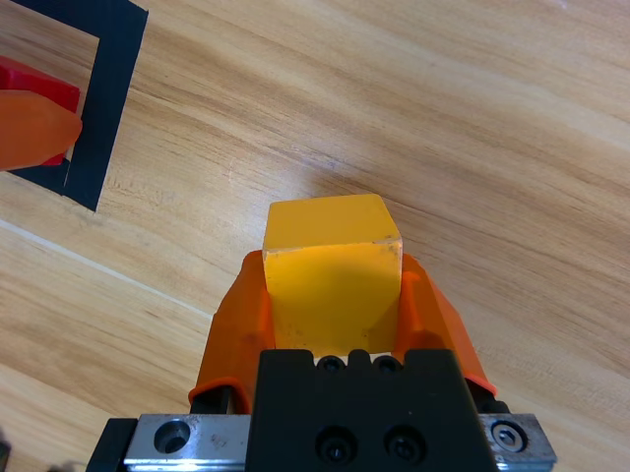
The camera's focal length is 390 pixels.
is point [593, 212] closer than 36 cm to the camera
Yes.
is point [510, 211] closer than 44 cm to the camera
Yes.
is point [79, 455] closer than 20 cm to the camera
No.
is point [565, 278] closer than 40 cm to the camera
Yes.
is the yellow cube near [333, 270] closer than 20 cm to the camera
Yes.
